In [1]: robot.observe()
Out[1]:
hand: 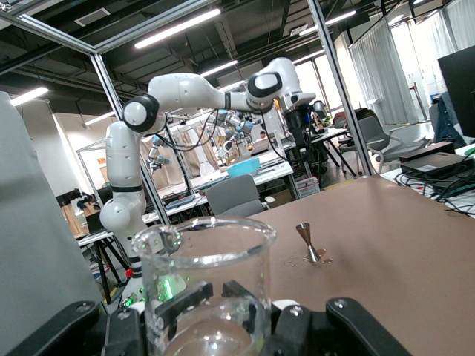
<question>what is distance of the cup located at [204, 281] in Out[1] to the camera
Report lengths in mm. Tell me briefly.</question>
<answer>About 92 mm.</answer>
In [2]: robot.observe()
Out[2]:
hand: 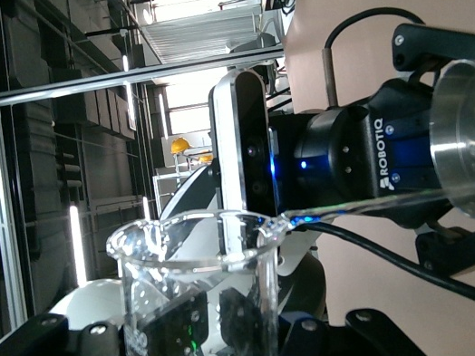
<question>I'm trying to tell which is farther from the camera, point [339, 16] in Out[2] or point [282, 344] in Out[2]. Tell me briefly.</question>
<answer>Point [339, 16] in Out[2] lies farther out.</answer>
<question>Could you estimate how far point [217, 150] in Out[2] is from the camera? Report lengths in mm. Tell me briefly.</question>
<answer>I'd say 232 mm.</answer>
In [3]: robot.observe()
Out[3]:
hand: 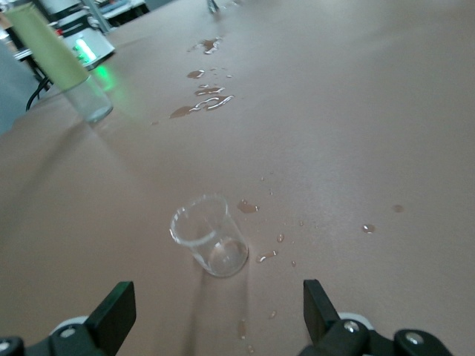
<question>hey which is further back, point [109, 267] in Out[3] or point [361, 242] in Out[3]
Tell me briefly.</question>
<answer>Point [109, 267] in Out[3], it's more distant.</answer>
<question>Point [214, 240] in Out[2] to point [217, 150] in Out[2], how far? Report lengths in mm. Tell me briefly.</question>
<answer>roughly 104 mm</answer>
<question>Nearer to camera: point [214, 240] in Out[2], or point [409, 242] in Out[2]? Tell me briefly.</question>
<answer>Should be point [214, 240] in Out[2].</answer>
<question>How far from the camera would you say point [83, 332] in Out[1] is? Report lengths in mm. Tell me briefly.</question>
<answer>About 96 mm.</answer>
